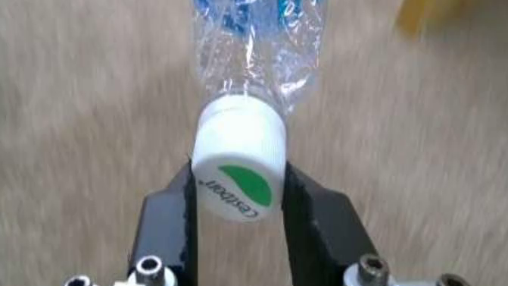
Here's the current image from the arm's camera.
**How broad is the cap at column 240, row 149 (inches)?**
1.2 inches

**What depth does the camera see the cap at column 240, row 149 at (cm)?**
11.3 centimeters

